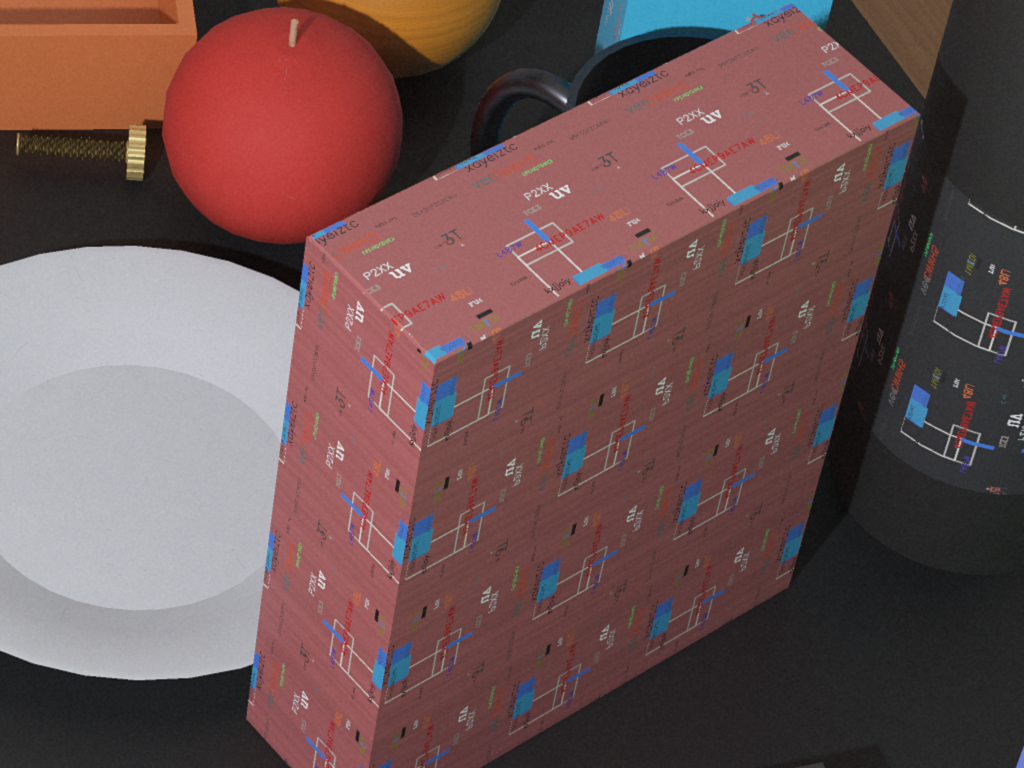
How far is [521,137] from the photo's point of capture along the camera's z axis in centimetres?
108.1

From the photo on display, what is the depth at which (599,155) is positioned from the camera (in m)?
1.08

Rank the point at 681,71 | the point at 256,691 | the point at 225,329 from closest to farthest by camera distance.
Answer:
the point at 681,71
the point at 256,691
the point at 225,329

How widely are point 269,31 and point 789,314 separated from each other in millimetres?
250

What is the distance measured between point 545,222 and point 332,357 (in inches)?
2.69

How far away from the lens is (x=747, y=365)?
1.14 metres

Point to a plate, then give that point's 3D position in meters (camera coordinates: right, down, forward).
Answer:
[138, 458], at (-0.120, 0.024, 1.260)

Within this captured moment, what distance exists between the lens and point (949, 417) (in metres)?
1.23

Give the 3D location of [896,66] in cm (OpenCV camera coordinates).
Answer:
(14.2, -11.7, 144.1)

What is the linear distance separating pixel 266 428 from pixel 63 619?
109 millimetres

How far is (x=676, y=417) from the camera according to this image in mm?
1132

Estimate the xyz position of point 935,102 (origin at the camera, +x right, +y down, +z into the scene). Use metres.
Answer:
(0.127, -0.085, 1.176)

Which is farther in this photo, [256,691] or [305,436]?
[256,691]

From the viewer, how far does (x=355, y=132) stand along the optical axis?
129.4 cm

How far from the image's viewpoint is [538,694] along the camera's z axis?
1.19 meters

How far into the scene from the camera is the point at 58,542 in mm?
1232

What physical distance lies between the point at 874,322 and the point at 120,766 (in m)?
0.28

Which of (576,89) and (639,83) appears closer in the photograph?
(639,83)
